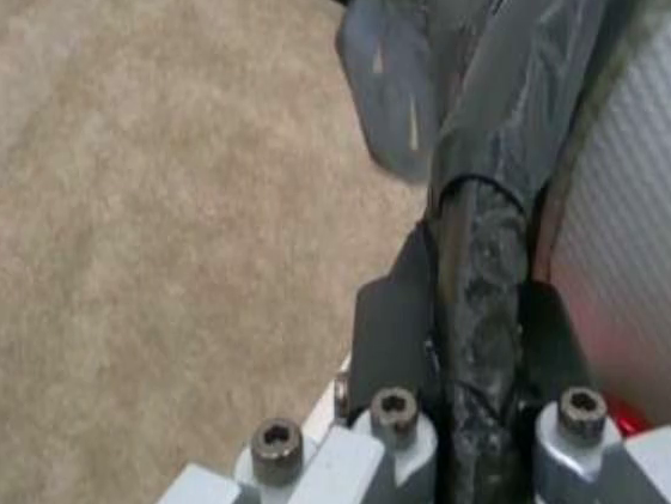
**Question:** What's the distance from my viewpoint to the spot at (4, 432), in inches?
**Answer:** 20.9 inches from the camera.

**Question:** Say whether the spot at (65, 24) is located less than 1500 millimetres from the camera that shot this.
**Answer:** yes

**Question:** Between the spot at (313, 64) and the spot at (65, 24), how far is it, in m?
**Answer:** About 0.335 metres.

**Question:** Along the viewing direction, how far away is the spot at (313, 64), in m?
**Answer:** The spot at (313, 64) sits about 0.912 metres away.

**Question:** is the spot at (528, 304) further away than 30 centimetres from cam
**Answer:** no

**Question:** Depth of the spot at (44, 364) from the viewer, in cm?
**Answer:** Looks like 56.9 centimetres.

